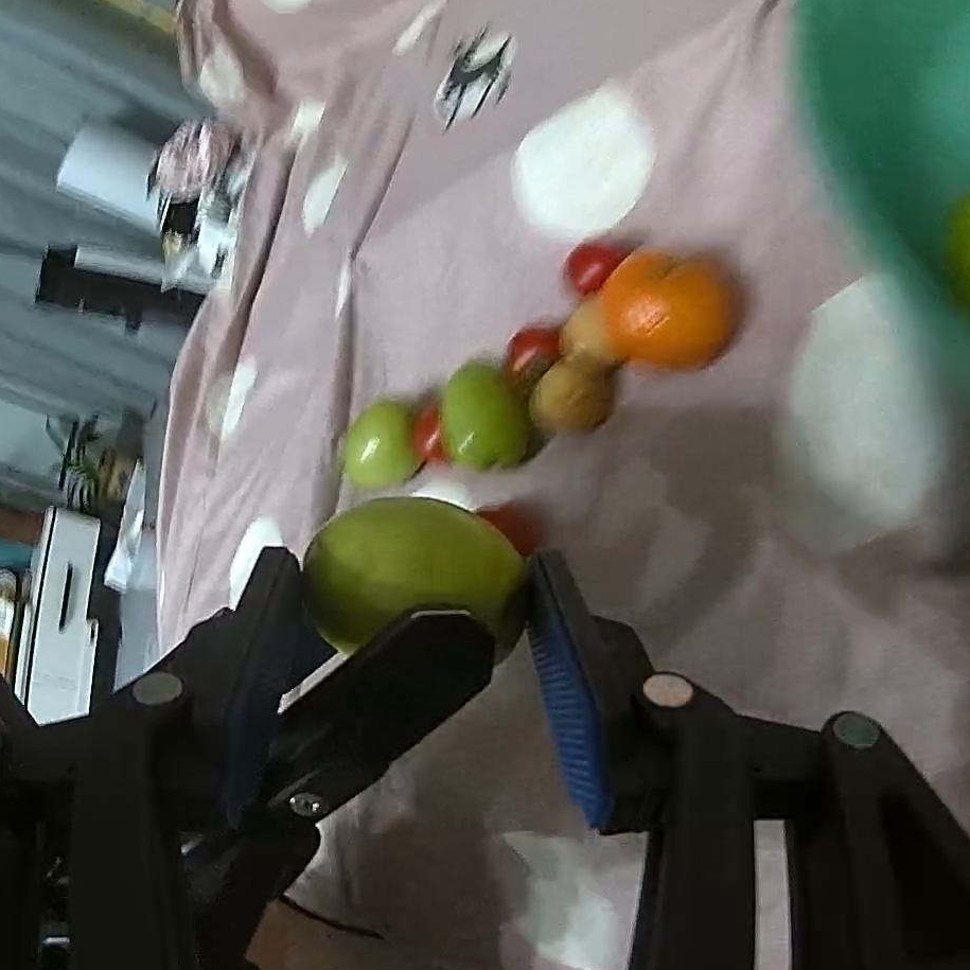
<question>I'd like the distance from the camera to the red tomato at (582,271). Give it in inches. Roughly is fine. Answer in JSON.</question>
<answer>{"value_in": 9}</answer>
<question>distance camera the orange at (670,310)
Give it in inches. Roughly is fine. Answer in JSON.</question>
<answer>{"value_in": 7}</answer>
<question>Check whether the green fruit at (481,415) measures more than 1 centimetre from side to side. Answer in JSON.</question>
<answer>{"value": true}</answer>
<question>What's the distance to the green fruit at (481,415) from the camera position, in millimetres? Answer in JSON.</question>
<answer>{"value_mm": 247}</answer>
